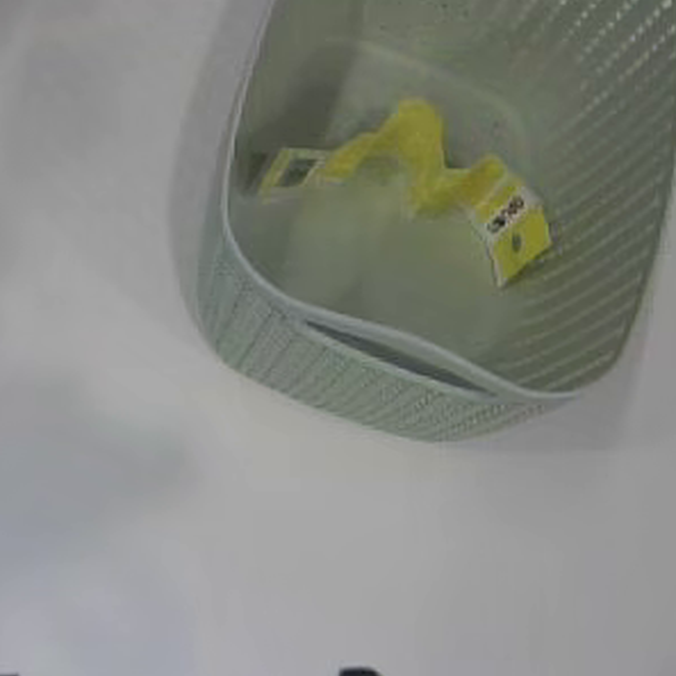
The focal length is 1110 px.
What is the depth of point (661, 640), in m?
0.444
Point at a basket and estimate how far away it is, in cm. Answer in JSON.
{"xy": [551, 69], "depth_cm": 48.2}
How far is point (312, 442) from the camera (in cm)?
44.0
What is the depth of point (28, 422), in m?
0.419
